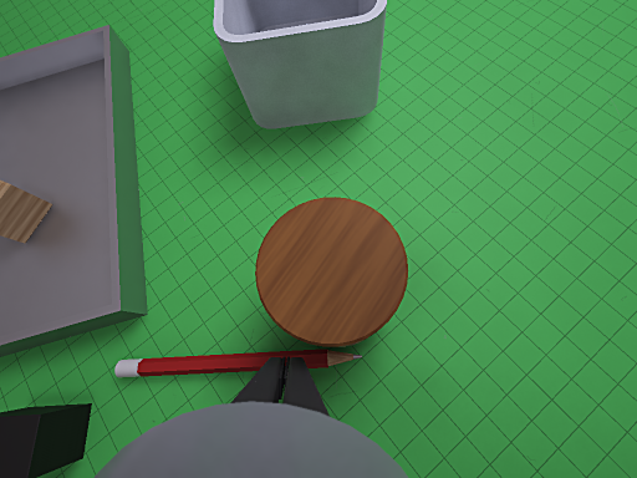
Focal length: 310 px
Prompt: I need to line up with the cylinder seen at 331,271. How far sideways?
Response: 1.9 cm to the right, approximately.

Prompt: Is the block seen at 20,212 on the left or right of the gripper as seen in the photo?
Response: Pretty sure it's left.

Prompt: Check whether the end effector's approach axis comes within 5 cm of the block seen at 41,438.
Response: no

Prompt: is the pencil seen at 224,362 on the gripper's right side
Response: no

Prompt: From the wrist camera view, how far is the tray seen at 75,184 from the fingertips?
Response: Distance is 19.8 cm.

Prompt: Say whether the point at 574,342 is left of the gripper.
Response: no

